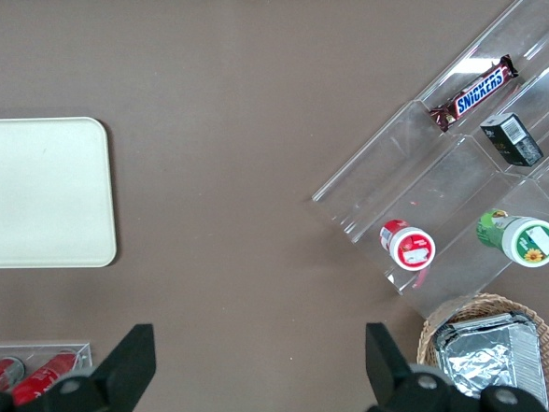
the spot at pixel <447, 304> vs the spot at pixel <376, 347> farther: The spot at pixel <447, 304>
lens-to-spot at pixel <358, 283> distance: 64 cm
distance the spot at pixel <66, 164> to the spot at pixel <358, 283>: 53 cm
